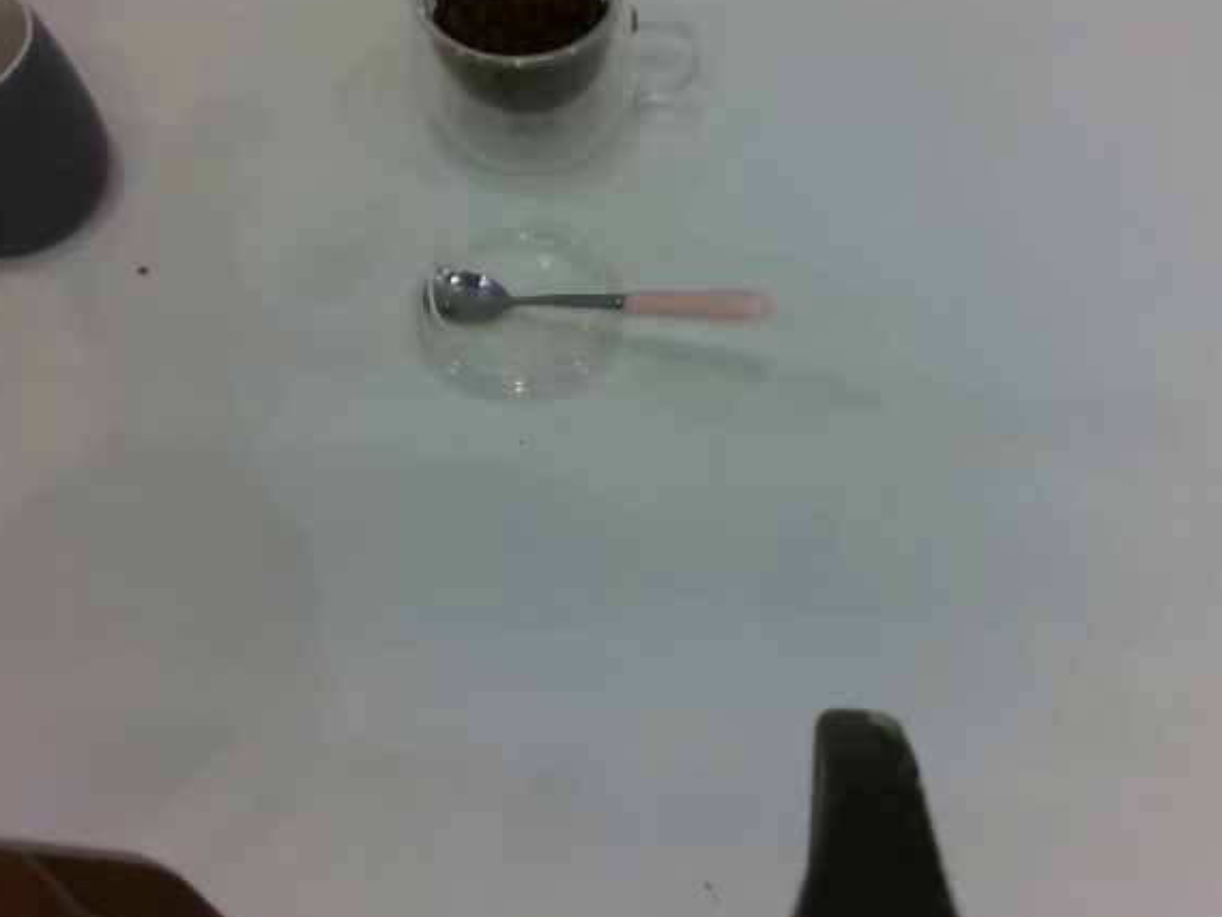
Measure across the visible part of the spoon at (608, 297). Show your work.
Real size ≈ 14.2 cm
Edge pixels: (432, 297), (765, 297)
Size in the image = 765 − 432 = 333 px
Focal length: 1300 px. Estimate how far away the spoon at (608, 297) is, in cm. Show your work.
Distance from the camera = focal length × real size / size in the image = 1300 × 14.2 / 333 = 55.4 cm
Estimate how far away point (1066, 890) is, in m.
0.444
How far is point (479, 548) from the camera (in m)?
0.506
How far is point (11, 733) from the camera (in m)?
0.470
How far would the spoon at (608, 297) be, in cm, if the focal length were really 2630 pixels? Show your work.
Distance from the camera = focal length × real size / size in the image = 2630 × 14.2 / 333 = 112.2 cm
